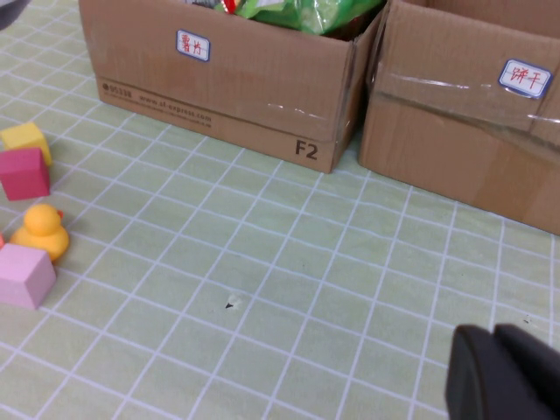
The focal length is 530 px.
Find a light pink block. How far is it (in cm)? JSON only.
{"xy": [24, 273], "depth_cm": 41.0}
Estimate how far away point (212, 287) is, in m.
0.46
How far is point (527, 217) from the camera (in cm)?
53.4
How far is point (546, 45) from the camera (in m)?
0.42
